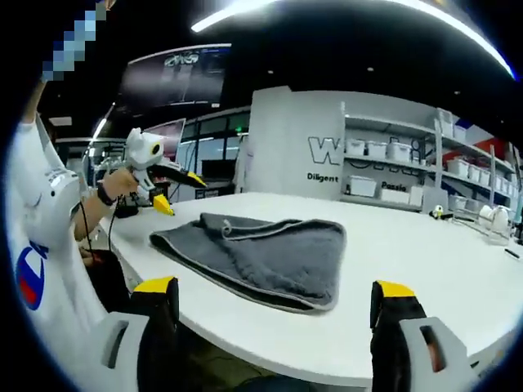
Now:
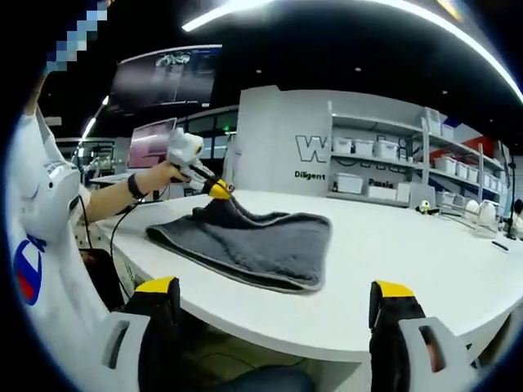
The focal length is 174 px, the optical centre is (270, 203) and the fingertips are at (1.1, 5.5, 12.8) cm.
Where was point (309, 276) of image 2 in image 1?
[322, 294]
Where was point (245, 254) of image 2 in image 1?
[253, 267]
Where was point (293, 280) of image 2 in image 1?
[304, 299]
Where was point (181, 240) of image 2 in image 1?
[187, 249]
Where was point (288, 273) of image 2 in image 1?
[299, 290]
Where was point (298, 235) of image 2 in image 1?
[311, 244]
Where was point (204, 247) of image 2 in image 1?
[210, 259]
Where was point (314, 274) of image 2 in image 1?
[327, 292]
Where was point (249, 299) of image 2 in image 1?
[256, 318]
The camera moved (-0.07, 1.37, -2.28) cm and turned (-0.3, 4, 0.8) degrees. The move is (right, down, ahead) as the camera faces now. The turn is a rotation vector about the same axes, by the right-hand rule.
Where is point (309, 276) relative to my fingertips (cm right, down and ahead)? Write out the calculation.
In image 1: (322, 294)
Lens distortion: too large to triangulate
Depth ≈ 22.1 cm
Right of the camera ≈ 5.4 cm
Down from the camera ≈ 10.1 cm
Offset = (right, down, depth) - fingertips = (5.4, 10.1, 22.1) - (1.1, 5.5, 12.8) = (4.3, 4.6, 9.3) cm
Between the fingers? no
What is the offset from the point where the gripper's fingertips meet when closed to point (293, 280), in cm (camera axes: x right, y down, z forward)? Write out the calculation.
In image 1: (304, 299)
Lens distortion: too large to triangulate
Depth ≈ 20.9 cm
Right of the camera ≈ 3.0 cm
Down from the camera ≈ 10.1 cm
Offset = (right, down, depth) - fingertips = (3.0, 10.1, 20.9) - (1.1, 5.5, 12.8) = (1.9, 4.6, 8.1) cm
Between the fingers? no
